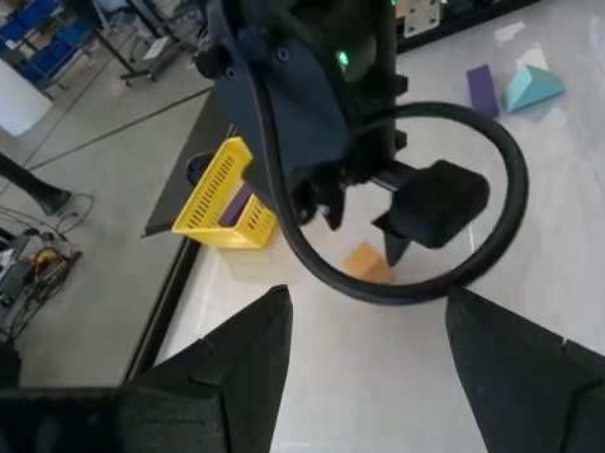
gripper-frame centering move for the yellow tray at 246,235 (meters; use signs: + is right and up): -0.11, -0.10
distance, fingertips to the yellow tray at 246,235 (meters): 0.35
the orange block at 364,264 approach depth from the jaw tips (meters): 0.23
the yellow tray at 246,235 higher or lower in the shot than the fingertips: higher
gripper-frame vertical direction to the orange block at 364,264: down
